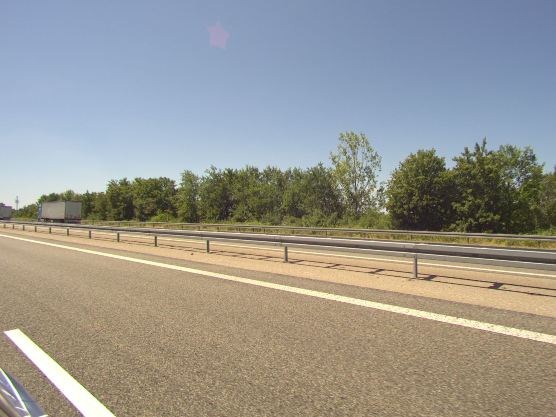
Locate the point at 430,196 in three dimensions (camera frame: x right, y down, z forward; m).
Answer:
(12.32, -0.94, 28.44)

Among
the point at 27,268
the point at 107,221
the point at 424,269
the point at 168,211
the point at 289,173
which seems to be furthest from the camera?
the point at 107,221

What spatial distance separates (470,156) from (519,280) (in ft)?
77.8

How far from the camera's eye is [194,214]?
5625 centimetres

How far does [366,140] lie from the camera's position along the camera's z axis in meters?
36.8

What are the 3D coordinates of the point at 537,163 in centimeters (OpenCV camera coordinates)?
(1965, -331, 2622)

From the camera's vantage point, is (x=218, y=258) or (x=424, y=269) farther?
(x=218, y=258)

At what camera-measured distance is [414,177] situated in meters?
29.4

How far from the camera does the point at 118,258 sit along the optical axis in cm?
1198

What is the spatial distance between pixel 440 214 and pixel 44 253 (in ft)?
85.0

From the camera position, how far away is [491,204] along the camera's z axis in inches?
1024

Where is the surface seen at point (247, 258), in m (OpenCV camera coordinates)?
(-0.99, 1.57, 11.66)

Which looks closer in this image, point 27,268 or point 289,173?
point 27,268

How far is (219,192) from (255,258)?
4005 cm

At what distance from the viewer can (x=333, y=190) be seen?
36.7 meters

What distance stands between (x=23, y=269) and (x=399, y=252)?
32.2 feet

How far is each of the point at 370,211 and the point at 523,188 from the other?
1297 centimetres

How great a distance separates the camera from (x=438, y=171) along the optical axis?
93.6 feet

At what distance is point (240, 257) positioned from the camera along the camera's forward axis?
39.9ft

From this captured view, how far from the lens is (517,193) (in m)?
26.1

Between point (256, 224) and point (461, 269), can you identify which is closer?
point (461, 269)

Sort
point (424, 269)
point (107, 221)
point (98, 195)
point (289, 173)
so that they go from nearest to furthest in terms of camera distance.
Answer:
point (424, 269)
point (289, 173)
point (107, 221)
point (98, 195)

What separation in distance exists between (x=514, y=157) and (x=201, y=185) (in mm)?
38397
